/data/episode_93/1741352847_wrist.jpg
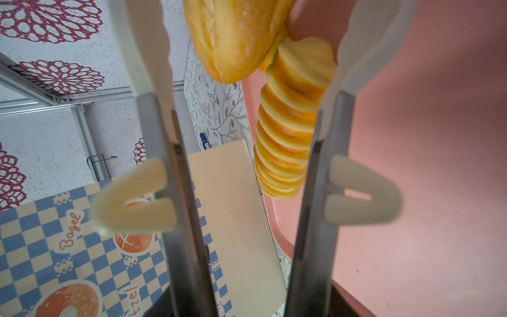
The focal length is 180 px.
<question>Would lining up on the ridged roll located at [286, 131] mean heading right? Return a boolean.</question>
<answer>true</answer>
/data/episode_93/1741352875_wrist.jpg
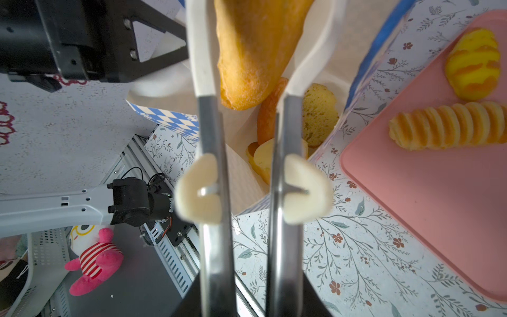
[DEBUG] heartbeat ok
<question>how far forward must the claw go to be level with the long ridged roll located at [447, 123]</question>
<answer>194 mm</answer>
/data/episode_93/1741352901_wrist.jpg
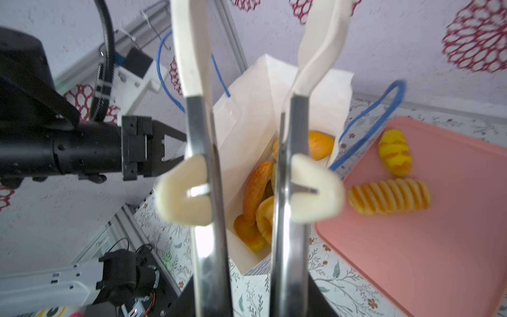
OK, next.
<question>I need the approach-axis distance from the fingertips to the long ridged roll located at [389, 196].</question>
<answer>216 mm</answer>
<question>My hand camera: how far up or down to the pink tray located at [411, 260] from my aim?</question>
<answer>223 mm down</answer>
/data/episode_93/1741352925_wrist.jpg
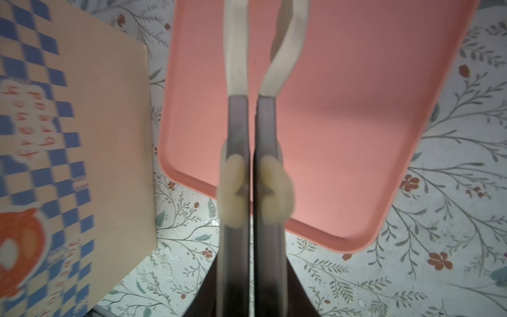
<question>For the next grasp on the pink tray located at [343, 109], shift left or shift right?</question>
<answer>right</answer>
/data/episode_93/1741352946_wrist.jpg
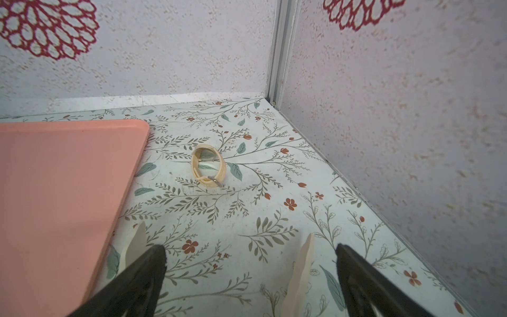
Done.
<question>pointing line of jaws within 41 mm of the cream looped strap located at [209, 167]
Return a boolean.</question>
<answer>false</answer>
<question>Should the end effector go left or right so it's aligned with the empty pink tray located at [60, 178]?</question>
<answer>left</answer>
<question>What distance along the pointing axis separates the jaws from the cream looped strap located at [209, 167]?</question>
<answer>170 mm</answer>
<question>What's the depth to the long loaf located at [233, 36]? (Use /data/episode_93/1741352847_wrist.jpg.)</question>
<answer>110 mm</answer>
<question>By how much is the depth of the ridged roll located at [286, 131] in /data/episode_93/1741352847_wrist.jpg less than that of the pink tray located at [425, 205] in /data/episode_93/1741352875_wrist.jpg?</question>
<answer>148 mm</answer>
